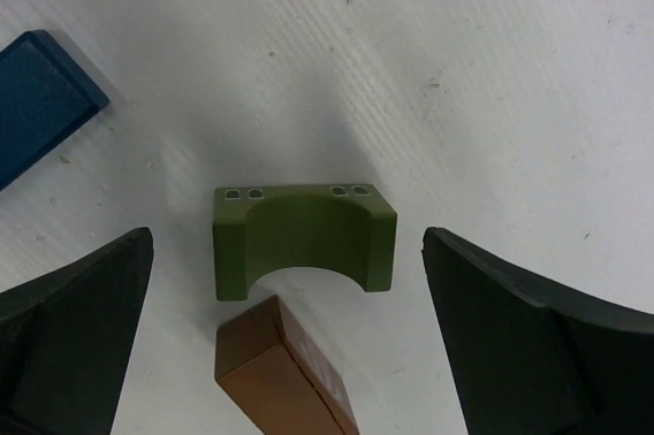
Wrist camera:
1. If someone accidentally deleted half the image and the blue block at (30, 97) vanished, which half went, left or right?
left
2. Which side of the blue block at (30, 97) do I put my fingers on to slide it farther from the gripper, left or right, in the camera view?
right
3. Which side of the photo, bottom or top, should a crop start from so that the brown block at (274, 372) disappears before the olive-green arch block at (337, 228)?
bottom
